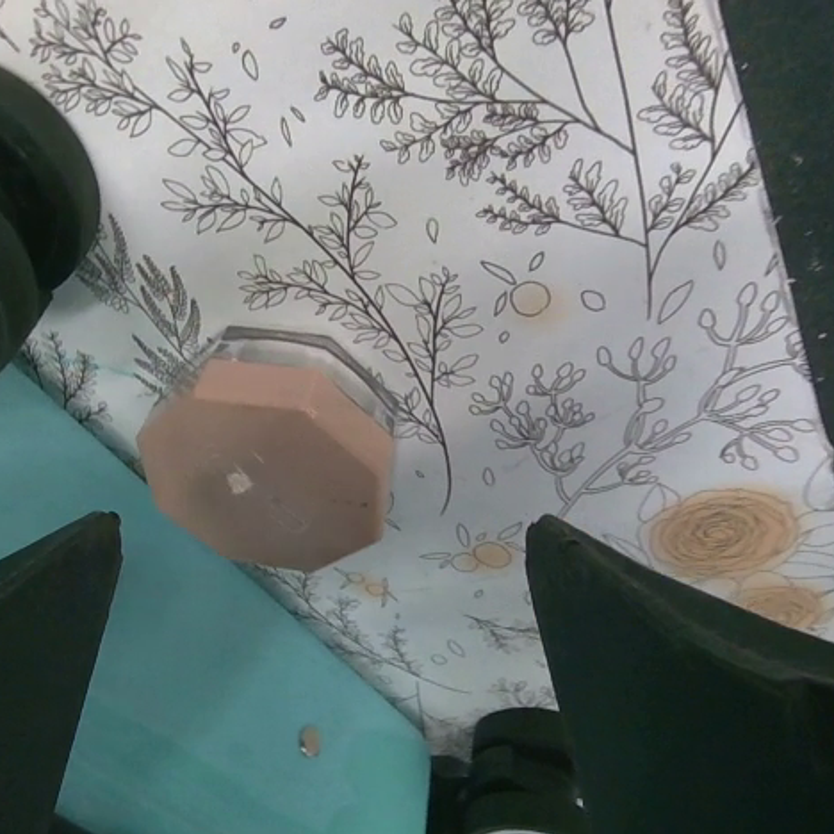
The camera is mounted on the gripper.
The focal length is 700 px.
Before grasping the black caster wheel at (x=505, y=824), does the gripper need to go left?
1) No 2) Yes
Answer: 1
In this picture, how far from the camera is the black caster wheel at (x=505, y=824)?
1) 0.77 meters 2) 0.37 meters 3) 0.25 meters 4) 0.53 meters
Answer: 3
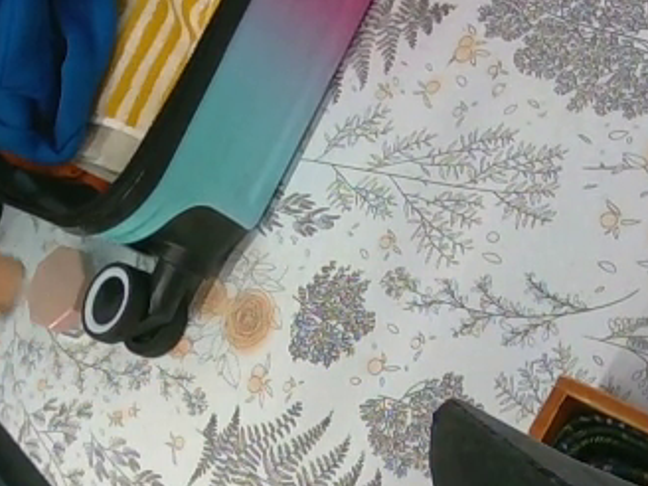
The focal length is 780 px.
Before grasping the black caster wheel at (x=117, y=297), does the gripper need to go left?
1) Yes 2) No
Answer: 1
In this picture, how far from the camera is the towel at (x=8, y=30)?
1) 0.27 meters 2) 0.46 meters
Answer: 2
